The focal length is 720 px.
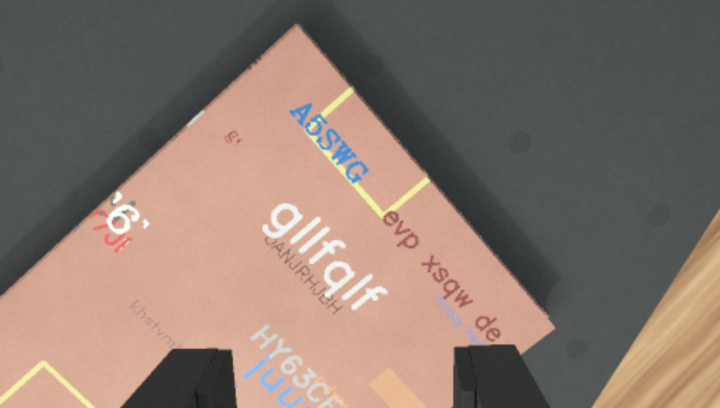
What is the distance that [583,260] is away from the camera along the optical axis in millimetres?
249

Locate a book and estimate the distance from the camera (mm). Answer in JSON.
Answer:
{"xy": [261, 274], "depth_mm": 243}

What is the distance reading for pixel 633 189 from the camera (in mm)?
243

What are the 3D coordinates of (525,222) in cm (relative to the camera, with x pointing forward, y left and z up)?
(24.7, -5.7, -0.6)

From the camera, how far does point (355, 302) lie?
24.3 centimetres

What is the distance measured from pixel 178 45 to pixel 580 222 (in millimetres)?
147

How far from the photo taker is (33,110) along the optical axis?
0.25 m

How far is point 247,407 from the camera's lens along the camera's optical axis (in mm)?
253

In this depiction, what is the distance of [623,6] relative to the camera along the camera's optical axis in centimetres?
23.1

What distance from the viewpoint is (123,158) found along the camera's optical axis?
24.8 cm

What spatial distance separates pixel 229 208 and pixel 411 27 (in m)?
0.08

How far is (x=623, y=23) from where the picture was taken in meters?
0.23

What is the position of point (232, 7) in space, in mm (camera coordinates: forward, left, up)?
(236, 41, 63)
